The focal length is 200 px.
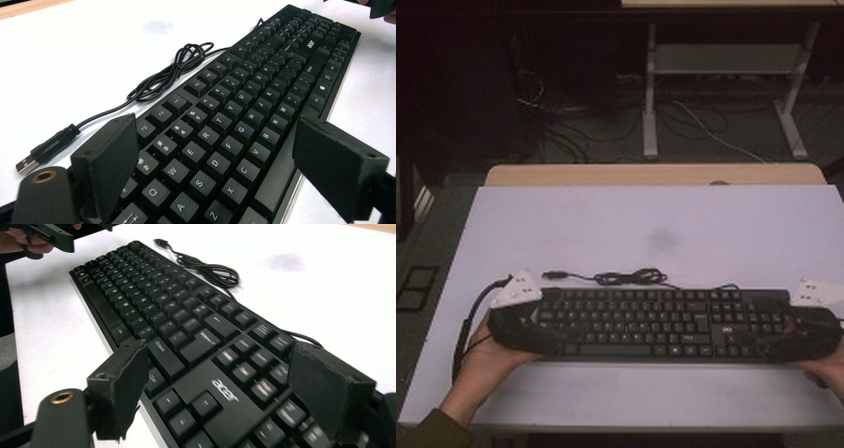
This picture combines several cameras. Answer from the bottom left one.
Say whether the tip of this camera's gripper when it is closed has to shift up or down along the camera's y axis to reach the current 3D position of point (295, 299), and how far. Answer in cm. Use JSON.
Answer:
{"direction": "up", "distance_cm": 4.8}

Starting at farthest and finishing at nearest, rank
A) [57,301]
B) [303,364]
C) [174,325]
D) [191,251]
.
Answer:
[191,251] > [57,301] > [174,325] > [303,364]

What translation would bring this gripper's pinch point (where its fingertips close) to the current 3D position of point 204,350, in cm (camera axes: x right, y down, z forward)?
(-0.3, 0.6, 6.0)

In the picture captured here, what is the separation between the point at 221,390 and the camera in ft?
0.494

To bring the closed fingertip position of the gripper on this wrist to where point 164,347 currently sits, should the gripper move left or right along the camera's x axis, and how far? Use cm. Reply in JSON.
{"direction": "left", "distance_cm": 3.9}

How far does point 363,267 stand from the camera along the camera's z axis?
0.812 ft

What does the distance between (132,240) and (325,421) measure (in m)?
0.453

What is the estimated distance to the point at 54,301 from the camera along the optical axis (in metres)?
0.300

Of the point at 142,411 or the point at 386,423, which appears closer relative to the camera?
the point at 386,423

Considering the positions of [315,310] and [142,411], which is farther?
[315,310]

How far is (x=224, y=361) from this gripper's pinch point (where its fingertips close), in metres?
0.053

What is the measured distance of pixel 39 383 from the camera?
20.0 centimetres

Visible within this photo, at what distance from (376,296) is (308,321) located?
8.3 centimetres

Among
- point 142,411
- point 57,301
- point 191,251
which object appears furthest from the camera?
point 191,251

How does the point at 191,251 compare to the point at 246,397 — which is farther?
the point at 191,251

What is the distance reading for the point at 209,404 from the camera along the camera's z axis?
144mm

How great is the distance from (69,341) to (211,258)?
230mm

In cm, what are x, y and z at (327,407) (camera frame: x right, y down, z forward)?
(4.3, 2.4, 6.7)

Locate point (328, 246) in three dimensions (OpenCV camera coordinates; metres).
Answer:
(0.189, -0.131, 0.292)

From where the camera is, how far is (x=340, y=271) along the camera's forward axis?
0.813ft

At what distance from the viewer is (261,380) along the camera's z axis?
0.148 meters

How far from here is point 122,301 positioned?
238 mm

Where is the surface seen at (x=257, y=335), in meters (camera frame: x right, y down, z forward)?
(0.051, 0.000, 0.174)

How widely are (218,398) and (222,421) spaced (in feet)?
0.053

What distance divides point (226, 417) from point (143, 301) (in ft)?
0.519

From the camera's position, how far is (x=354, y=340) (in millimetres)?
180

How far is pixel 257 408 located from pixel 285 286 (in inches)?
6.63
